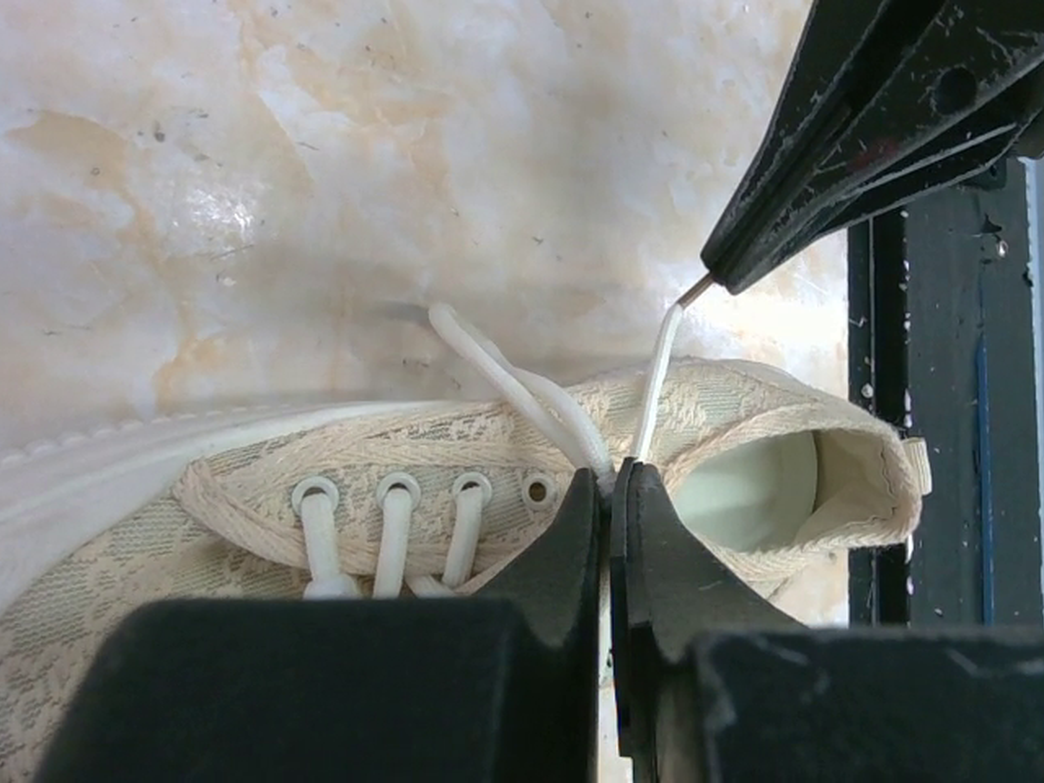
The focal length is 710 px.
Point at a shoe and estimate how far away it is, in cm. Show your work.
Position in the image: (380, 504)
Endpoints: (20, 595), (829, 394)
Apparent size = sqrt((829 - 20)^2 + (595 - 394)^2) = 834 px
Actual size: about 17.6 cm
Distance from the camera = focal length * actual size / apparent size = 710 * 17.6 / 834 = 15.0 cm
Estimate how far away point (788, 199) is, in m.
0.167
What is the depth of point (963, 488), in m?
0.352
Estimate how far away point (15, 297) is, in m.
0.152
